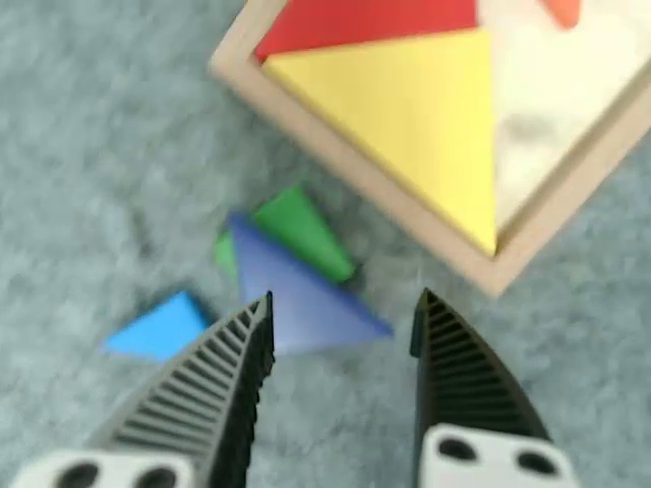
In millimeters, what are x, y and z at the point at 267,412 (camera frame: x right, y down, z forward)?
(-19, 66, 178)

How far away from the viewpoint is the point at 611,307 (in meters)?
0.167

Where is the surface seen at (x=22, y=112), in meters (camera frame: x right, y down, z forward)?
(-0.099, -0.043, 0.157)

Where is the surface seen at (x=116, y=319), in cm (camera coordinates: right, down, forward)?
(-7.3, 3.0, 17.1)

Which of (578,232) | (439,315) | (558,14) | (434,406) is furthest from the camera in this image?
(578,232)

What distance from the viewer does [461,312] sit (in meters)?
0.165

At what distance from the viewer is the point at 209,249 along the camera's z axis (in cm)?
16.3

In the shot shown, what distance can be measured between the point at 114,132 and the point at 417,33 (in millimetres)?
102

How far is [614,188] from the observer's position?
0.508 ft

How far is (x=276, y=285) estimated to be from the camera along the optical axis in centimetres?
14.9

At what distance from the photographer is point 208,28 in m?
0.147

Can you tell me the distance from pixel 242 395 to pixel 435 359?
0.132ft

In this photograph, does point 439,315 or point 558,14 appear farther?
point 558,14

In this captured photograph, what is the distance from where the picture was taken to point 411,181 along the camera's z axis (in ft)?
0.485

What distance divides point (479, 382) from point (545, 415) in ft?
0.378

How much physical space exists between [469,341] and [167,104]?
0.388 feet

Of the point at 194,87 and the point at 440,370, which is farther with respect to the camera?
the point at 194,87

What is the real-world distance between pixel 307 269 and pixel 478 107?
0.072 meters

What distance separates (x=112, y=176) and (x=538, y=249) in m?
0.146

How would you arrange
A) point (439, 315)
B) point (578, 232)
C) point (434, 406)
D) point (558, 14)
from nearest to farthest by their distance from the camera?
point (434, 406) < point (439, 315) < point (558, 14) < point (578, 232)

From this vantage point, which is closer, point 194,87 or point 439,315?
point 439,315

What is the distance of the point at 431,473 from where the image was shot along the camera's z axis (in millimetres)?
68

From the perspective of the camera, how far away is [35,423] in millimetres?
182
